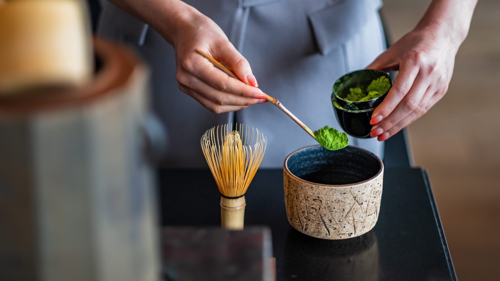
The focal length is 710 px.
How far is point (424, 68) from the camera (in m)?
0.875
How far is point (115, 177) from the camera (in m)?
0.479
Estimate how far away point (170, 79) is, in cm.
103.4
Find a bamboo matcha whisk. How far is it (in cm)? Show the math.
Position in the image: (233, 167)
Endpoints: (231, 124), (232, 229)
Size in the image = √((232 − 231)² + (229 − 124)²) = 105 px
Physical size ≈ 11.0 cm
Distance = focal length × physical size / size in the image = 710 × 11.0 / 105 = 74.4 cm
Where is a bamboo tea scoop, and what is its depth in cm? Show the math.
Position in the image: (267, 96)
Endpoints: (196, 50), (313, 133)
Size in the image = √((313 − 196)² + (133 − 50)²) = 143 px
Physical size ≈ 16.5 cm
Distance = focal length × physical size / size in the image = 710 × 16.5 / 143 = 81.9 cm
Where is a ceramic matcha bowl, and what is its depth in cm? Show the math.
Position in the image: (332, 191)
Endpoints: (284, 188), (381, 194)
Size in the image = √((381 − 284)² + (194 − 188)²) = 97 px
Physical size ≈ 10.1 cm
Distance = focal length × physical size / size in the image = 710 × 10.1 / 97 = 73.9 cm
